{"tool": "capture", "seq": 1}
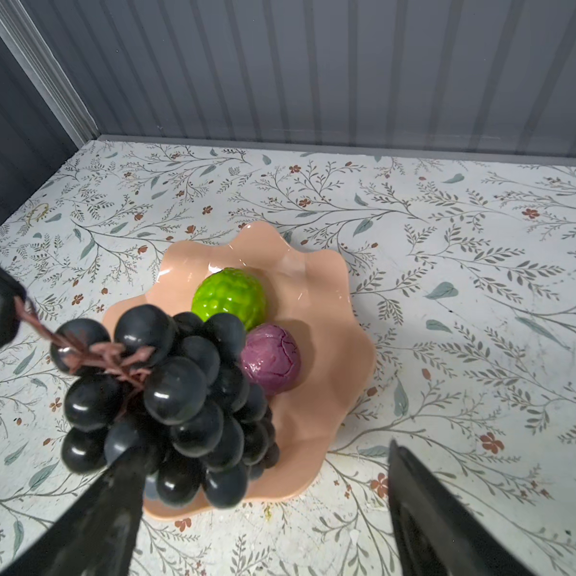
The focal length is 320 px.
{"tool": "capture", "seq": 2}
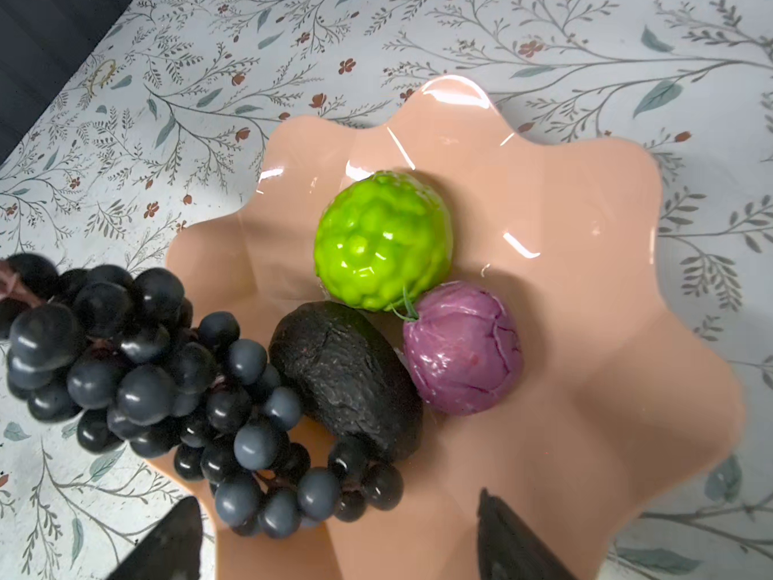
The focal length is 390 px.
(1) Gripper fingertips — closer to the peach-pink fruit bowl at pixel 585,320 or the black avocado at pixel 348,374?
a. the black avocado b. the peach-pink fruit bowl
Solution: a
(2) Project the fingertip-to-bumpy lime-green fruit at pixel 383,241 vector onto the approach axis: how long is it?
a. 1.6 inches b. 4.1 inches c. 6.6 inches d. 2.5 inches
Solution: b
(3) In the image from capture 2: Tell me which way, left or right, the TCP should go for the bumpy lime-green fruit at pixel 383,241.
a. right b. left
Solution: a
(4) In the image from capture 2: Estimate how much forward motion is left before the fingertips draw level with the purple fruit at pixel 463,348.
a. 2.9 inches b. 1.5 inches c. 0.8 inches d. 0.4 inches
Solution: a
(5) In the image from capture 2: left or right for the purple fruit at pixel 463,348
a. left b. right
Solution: b
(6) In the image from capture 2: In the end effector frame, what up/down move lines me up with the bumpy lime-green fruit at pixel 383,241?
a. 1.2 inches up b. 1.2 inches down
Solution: a
